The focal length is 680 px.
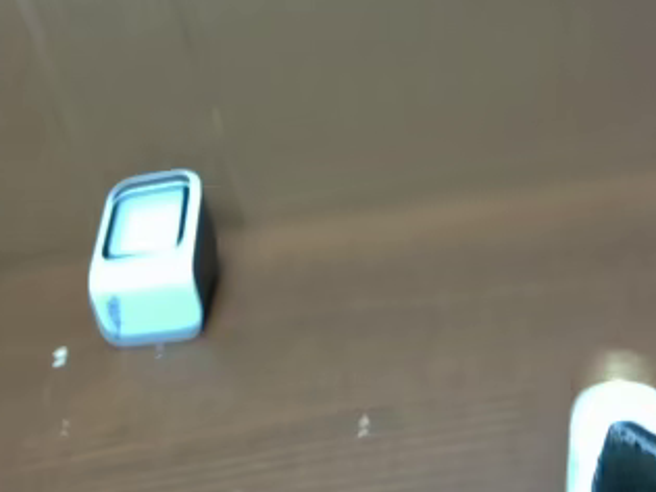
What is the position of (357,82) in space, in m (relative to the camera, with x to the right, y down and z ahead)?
(0.025, -0.142, 0.585)

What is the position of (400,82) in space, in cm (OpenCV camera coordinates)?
(6.2, -14.1, 58.3)

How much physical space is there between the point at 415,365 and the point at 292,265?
0.556 ft

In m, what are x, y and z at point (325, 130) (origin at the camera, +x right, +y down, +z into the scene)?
(-0.003, -0.105, 0.611)

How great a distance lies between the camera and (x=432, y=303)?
0.512 metres

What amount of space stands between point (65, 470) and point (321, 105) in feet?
1.175

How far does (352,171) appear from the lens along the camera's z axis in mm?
630

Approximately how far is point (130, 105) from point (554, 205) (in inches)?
15.20

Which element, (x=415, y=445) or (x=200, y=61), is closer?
(x=415, y=445)

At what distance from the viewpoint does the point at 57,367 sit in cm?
53.9

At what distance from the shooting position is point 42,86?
0.607 m

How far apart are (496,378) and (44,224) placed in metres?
0.484

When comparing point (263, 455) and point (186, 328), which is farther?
point (186, 328)

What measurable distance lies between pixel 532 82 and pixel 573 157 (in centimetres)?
8.0

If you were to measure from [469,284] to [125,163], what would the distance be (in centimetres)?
34.4

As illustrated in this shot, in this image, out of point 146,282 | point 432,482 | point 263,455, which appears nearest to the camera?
point 432,482

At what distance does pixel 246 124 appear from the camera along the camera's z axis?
0.612 metres

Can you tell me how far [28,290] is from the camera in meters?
0.655

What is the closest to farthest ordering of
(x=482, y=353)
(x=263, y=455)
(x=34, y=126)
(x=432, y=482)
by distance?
(x=432, y=482)
(x=263, y=455)
(x=482, y=353)
(x=34, y=126)

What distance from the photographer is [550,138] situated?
1.967 ft

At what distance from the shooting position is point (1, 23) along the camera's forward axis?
22.74 inches

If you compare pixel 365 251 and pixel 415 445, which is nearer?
pixel 415 445

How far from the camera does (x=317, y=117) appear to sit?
0.605 m
